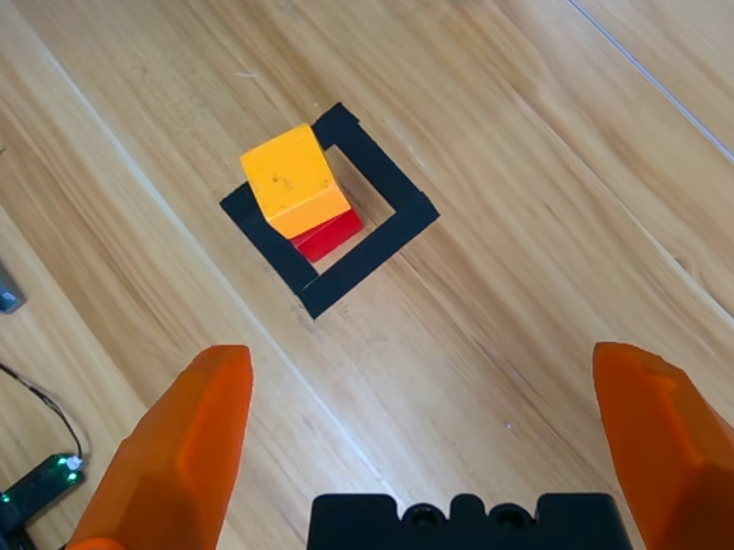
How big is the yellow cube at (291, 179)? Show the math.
Actual size ~ 5.0 cm
Edge pixels: (271, 140), (315, 227)
Apparent size = sqrt((315 - 271)**2 + (227 - 140)**2) = 97 px
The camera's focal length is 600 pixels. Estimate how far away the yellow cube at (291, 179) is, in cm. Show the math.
Distance from the camera = focal length * actual size / apparent size = 600 * 5.0 / 97 = 30.9 cm
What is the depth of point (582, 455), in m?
0.346
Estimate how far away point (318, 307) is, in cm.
37.4
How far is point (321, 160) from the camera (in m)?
0.300
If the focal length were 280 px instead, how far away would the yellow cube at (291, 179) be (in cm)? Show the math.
Distance from the camera = focal length * actual size / apparent size = 280 * 5.0 / 97 = 14.4 cm
